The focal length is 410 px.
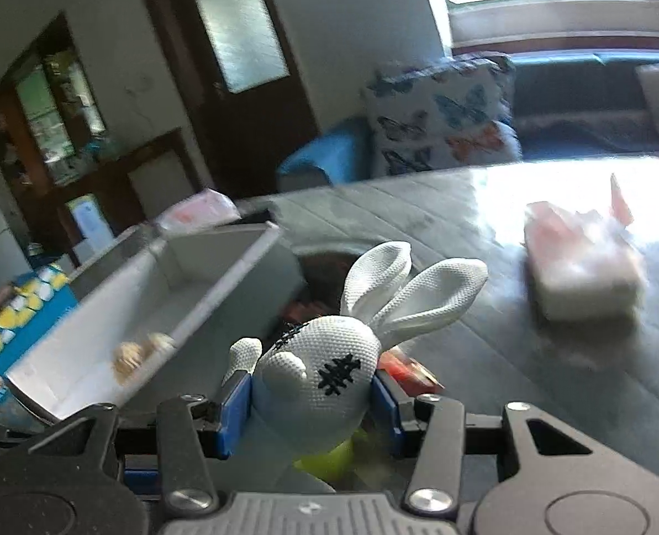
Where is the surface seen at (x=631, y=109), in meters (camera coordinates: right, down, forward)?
(1.313, -0.692, 1.325)

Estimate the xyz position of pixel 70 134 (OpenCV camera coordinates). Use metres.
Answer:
(-2.255, -1.194, 2.962)

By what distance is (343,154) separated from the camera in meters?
1.501

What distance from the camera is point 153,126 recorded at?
253.5 centimetres

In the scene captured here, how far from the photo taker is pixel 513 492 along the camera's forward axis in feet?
0.174

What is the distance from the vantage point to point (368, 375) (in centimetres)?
12.5

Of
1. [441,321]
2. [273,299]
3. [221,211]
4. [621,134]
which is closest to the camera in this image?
[441,321]

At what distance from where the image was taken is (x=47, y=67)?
261.4cm

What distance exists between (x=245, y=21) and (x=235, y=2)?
0.154 m

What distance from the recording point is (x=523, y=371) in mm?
246

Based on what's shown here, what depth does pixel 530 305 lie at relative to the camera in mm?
299

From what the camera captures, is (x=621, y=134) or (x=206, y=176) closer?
(x=621, y=134)

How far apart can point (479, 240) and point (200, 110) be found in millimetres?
2473

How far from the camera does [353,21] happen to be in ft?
5.776

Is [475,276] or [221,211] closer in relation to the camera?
[475,276]

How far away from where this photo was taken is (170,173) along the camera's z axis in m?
2.676

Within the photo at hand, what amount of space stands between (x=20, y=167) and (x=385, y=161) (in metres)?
4.013

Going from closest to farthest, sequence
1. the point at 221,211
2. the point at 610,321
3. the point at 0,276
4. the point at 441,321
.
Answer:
the point at 441,321 < the point at 610,321 < the point at 221,211 < the point at 0,276

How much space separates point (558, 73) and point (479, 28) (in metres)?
0.819

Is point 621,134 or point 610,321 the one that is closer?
point 610,321

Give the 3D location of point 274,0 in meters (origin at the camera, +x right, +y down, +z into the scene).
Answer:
(-0.269, -1.410, 1.817)

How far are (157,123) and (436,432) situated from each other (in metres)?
2.891

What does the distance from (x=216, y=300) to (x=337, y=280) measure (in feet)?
0.486
